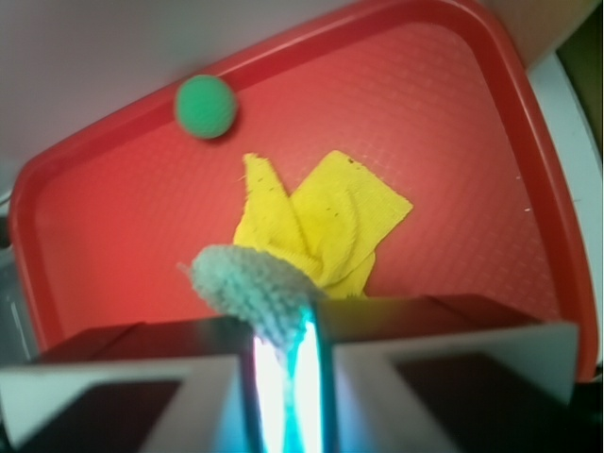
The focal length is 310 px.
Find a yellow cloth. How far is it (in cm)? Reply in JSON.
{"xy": [326, 228], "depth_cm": 20.0}
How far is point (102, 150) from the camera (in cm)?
25.1
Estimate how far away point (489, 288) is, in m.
0.191
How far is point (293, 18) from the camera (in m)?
0.208
